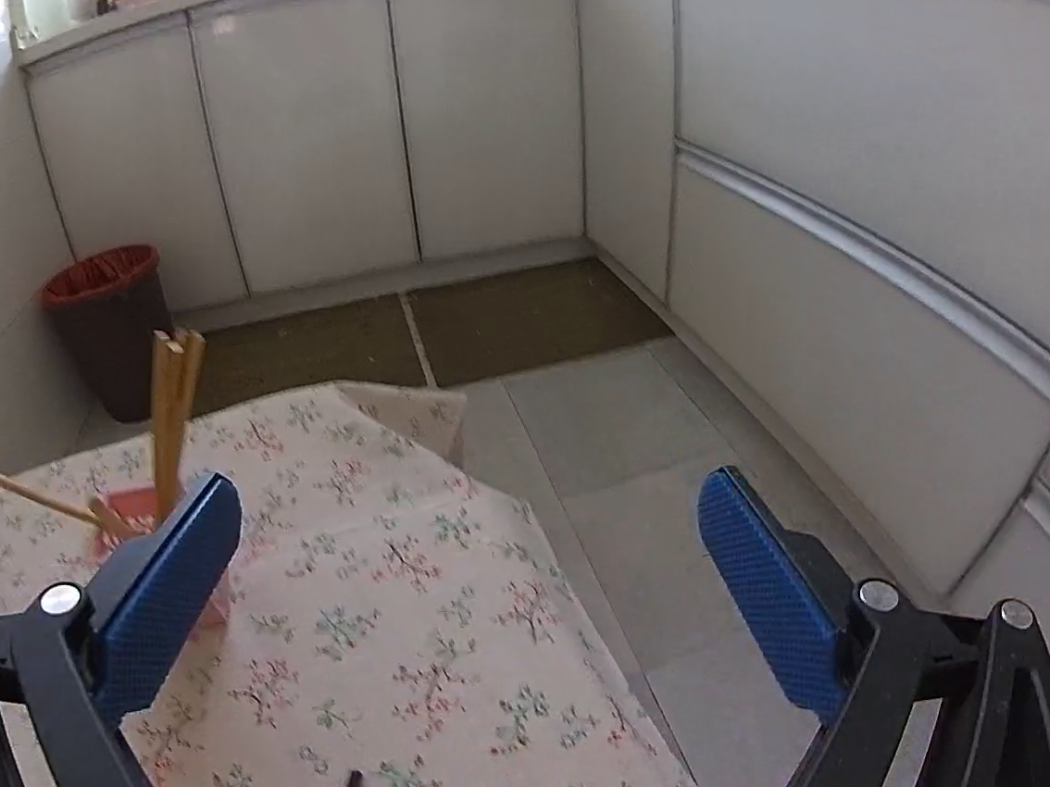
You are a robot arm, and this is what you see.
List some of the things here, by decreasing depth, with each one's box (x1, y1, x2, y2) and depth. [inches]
1. brown floor mat: [409, 259, 669, 387]; 47.6 in
2. brown floor mat: [194, 296, 425, 415]; 47.4 in
3. brown trash can: [41, 245, 172, 423]; 34.7 in
4. wooden chopstick: [169, 331, 206, 484]; 14.7 in
5. wooden chopstick: [153, 331, 184, 522]; 14.3 in

